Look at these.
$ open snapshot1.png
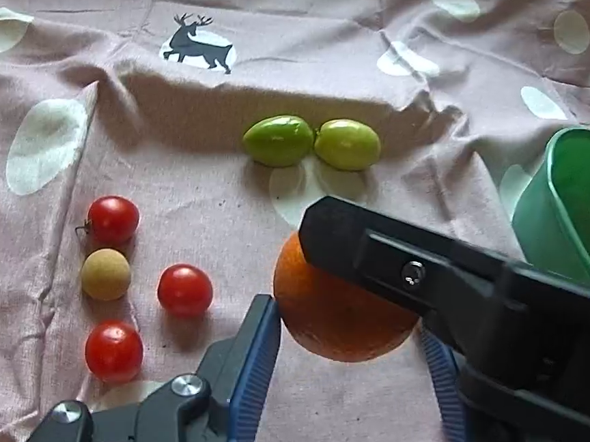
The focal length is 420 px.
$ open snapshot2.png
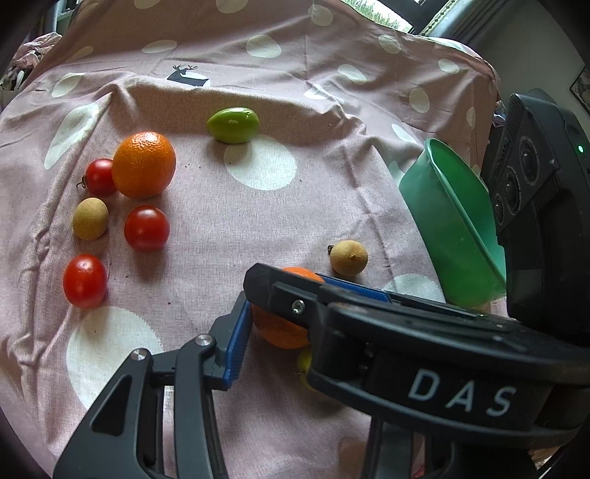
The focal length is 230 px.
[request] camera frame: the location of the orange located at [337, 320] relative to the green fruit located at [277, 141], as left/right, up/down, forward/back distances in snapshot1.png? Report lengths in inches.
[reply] 1.8 to the right / 2.8 down / 6.2 back
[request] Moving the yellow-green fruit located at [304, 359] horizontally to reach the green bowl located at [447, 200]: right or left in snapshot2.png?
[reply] right
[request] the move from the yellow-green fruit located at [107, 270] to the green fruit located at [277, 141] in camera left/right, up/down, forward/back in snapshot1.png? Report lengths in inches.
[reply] 2.9 to the right / 2.9 up / 3.4 forward
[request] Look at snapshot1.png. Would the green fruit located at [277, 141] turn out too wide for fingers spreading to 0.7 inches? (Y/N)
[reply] Y
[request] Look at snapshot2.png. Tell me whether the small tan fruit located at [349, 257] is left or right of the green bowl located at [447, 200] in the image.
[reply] left
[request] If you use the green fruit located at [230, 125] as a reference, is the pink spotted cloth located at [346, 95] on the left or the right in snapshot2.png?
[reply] right
